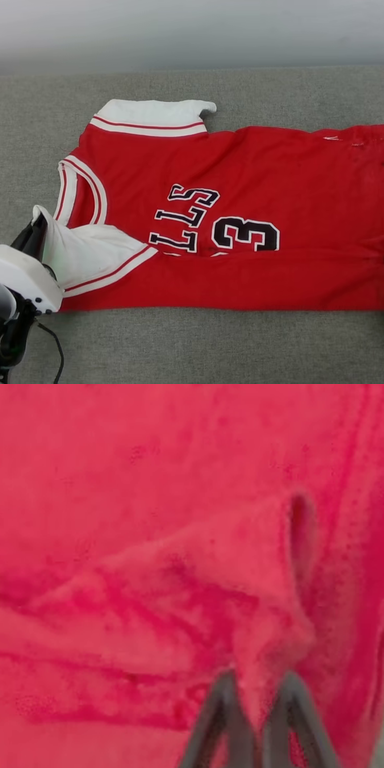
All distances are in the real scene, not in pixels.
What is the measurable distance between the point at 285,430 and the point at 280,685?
0.064 m

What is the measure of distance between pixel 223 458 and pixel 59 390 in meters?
0.046

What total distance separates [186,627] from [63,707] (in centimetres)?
3.1

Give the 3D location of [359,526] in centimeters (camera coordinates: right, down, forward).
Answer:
(3.4, -1.0, 12.9)

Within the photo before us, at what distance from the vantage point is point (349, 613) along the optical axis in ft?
0.409

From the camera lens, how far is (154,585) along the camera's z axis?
128mm

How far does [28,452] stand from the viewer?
0.158 meters

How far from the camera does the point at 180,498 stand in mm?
143

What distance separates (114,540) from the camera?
0.473 feet

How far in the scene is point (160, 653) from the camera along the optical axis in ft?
0.420

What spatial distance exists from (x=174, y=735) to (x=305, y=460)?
6.3 cm

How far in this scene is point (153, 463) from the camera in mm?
148

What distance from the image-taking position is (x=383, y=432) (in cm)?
13.6

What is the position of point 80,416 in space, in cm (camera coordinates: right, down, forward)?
(-2.6, -3.7, 15.7)

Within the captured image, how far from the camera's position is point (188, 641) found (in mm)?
127

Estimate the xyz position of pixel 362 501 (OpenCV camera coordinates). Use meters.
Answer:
(0.035, -0.015, 0.131)
